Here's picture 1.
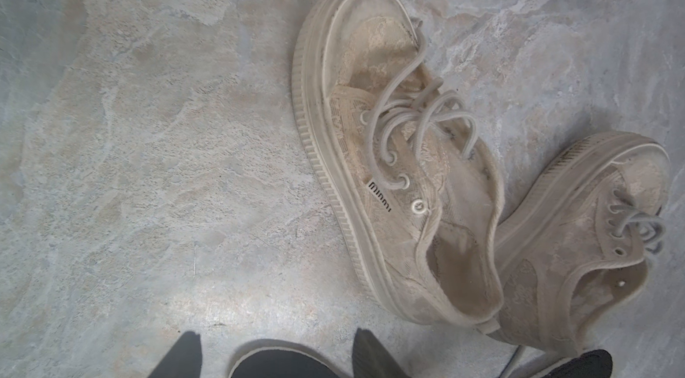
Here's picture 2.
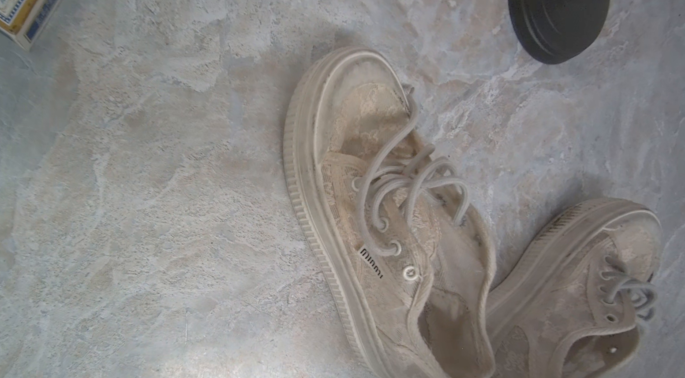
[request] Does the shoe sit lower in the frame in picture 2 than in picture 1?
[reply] yes
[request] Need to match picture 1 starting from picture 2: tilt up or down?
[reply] down
